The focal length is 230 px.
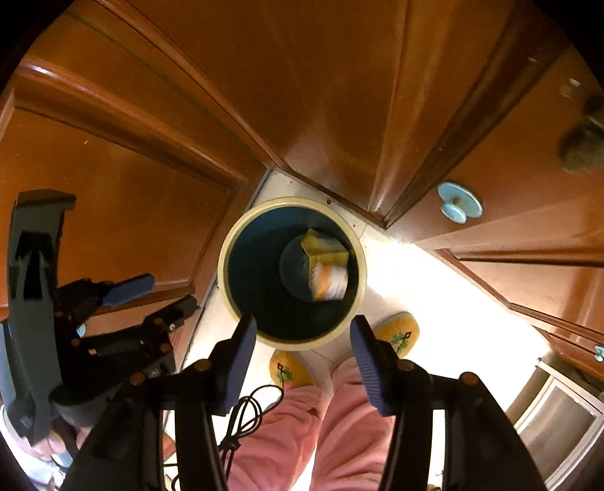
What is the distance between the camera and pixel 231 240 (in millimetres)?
352

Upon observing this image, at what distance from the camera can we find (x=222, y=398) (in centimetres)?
6.3

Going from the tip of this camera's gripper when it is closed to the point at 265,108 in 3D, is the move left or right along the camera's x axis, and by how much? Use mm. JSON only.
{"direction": "left", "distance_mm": 38}

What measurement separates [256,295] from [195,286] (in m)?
0.179

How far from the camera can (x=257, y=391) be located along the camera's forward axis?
583mm

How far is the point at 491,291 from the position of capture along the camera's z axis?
15.80 inches

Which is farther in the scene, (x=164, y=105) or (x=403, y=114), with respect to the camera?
(x=164, y=105)

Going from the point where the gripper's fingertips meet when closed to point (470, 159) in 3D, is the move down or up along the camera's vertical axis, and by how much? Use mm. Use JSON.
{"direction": "up", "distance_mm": 85}

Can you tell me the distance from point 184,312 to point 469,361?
0.656 m

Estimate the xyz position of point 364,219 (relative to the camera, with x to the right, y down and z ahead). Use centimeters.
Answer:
(13.3, -8.6, 48.1)

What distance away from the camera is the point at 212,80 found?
0.160 metres

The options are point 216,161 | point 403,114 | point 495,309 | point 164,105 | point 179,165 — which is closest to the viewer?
point 403,114

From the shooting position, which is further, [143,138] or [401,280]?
[401,280]

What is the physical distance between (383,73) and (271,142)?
0.267 meters

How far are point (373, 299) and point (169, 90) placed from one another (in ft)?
1.808

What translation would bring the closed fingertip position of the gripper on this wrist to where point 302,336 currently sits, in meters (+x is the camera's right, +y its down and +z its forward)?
(-0.003, 0.095, 0.249)

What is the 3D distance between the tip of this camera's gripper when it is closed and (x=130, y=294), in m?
0.151

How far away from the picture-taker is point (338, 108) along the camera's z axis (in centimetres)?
13.0

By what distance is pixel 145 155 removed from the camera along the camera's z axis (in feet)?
0.745

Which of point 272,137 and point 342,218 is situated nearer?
point 272,137

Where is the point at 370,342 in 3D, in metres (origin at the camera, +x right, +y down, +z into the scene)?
(0.029, 0.035, 0.092)

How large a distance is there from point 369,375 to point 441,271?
1.612ft

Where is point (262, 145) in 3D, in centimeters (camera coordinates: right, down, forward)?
(-6.8, -19.1, 35.5)

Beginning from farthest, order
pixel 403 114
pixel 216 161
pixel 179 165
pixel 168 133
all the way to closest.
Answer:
pixel 216 161
pixel 179 165
pixel 168 133
pixel 403 114

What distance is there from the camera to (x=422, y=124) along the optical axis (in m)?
0.093

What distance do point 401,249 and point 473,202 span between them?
0.405 m

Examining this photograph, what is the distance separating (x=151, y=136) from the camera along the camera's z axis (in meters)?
0.217
